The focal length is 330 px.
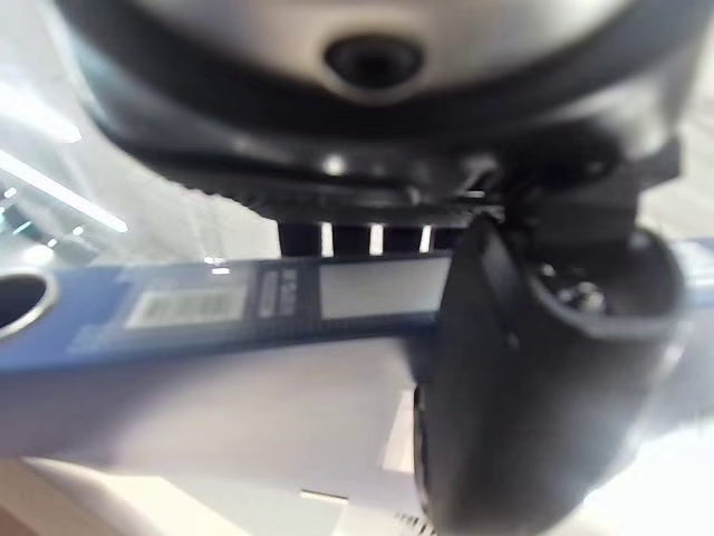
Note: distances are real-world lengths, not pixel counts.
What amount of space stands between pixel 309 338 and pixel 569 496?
0.061 meters

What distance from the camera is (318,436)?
0.100 meters

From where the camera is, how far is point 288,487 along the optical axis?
0.386 ft

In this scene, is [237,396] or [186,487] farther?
[186,487]

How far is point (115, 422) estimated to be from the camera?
85 millimetres

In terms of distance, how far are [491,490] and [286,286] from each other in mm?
63

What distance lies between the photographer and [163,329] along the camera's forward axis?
77 mm

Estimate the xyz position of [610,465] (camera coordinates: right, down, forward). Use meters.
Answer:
(0.044, 0.032, 0.061)

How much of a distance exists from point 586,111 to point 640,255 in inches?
1.02

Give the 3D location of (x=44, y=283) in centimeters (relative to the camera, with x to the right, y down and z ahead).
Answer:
(-8.1, -0.2, 8.1)

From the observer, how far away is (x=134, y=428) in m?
0.087

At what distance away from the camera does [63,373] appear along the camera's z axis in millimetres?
73

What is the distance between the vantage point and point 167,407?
84mm

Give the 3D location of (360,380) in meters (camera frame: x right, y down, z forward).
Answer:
(-0.003, 0.024, 0.087)

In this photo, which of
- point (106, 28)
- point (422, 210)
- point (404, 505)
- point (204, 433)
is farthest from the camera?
point (404, 505)

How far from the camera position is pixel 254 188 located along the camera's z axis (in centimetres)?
6.2

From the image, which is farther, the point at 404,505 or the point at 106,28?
the point at 404,505

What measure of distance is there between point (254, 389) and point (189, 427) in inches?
0.91

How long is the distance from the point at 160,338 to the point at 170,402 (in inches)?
0.73

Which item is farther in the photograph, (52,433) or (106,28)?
(52,433)

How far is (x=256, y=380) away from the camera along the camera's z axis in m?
0.082

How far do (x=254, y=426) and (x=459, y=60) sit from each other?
0.313 feet

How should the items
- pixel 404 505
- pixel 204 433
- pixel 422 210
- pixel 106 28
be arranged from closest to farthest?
pixel 106 28 < pixel 422 210 < pixel 204 433 < pixel 404 505
